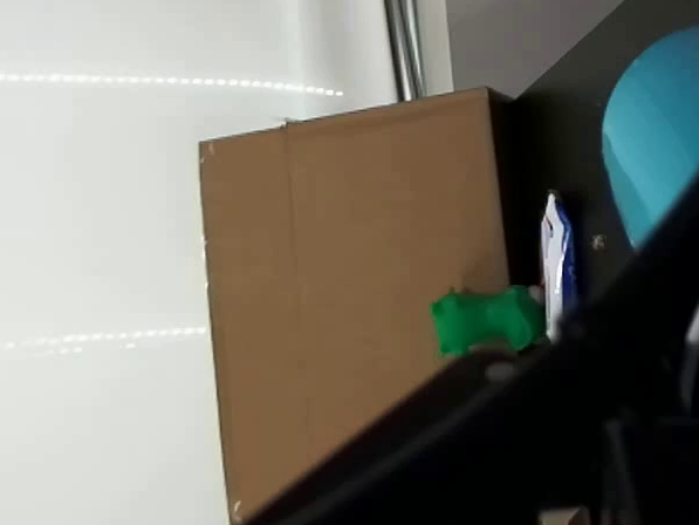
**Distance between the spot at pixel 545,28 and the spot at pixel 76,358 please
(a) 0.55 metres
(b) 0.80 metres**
b

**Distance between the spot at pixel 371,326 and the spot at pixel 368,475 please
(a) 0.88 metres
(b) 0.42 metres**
a

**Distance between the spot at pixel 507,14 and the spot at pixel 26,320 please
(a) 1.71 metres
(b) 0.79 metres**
b

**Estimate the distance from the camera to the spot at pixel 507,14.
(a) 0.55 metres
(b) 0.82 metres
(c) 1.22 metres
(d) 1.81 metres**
c

